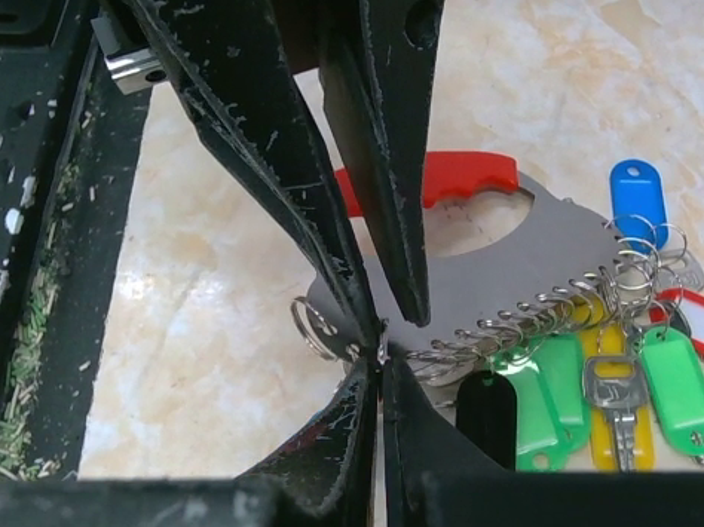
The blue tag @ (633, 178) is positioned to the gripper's right.
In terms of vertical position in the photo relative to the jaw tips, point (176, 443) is further down.
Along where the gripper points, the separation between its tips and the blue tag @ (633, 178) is 12.6 cm.
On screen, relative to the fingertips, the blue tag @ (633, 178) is higher.
